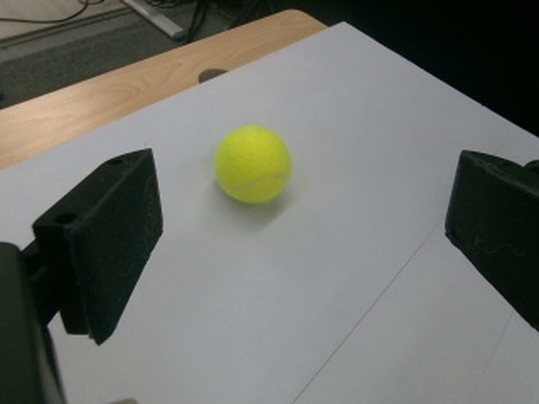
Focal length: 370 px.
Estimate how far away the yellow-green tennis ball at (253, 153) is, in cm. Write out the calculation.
True span ~ 6.4 cm
Endpoints: (253, 125), (253, 202)
Apparent span = 202 - 125 = 77 px
Depth = focal length * true span / apparent span = 370 * 6.4 / 77 = 30.8 cm
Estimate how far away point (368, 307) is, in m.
0.29
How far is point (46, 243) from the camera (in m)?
0.07
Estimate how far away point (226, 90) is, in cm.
42.8
